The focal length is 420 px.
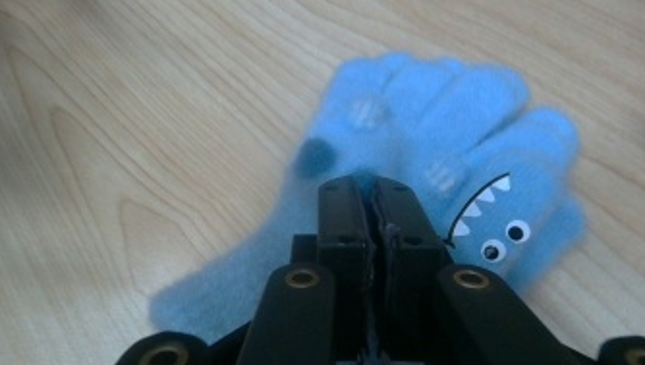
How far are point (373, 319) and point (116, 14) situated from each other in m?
0.187

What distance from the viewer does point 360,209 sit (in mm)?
88

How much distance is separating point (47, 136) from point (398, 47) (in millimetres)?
144

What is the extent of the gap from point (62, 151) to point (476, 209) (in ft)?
0.501

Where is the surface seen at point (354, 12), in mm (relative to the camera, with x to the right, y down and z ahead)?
(13, -72, 180)

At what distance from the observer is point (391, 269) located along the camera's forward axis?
0.244ft

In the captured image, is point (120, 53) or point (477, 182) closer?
point (477, 182)

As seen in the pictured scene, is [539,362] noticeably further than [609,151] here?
No

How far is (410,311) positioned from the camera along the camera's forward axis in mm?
74

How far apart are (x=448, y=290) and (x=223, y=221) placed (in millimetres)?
92

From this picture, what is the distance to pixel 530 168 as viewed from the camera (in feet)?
0.317

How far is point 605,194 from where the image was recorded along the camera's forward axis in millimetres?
132

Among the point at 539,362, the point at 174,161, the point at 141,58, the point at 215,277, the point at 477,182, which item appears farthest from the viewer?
the point at 141,58

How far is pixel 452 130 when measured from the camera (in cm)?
11.1

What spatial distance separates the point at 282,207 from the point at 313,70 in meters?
0.063

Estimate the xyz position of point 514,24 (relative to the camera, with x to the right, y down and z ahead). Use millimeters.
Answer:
(76, -63, 167)

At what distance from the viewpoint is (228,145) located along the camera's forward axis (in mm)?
155

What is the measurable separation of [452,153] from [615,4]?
120mm

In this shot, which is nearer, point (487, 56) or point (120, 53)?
point (487, 56)

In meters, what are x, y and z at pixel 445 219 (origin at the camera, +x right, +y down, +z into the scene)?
(0.029, 0.009, 0.098)

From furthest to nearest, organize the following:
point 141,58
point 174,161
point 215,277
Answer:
point 141,58 > point 174,161 > point 215,277

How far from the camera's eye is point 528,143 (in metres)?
0.104

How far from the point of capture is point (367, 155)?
0.357ft
